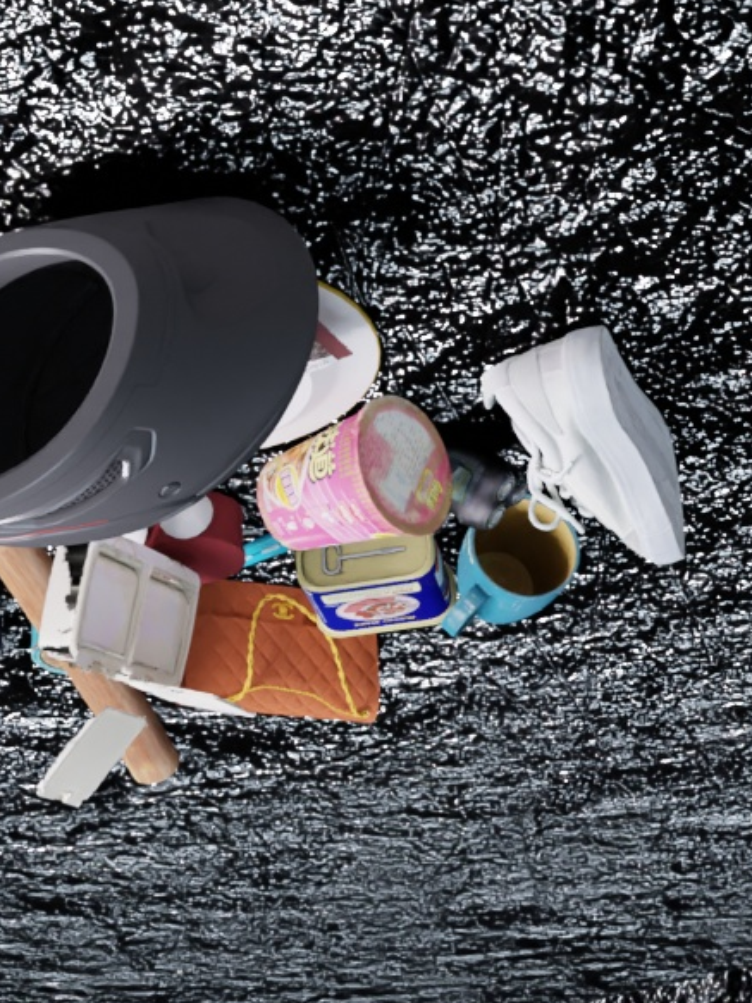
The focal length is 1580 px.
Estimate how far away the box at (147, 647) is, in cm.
109.8
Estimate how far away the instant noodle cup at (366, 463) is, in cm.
108.8
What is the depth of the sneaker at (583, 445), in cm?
106.7
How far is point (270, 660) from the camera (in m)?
1.30
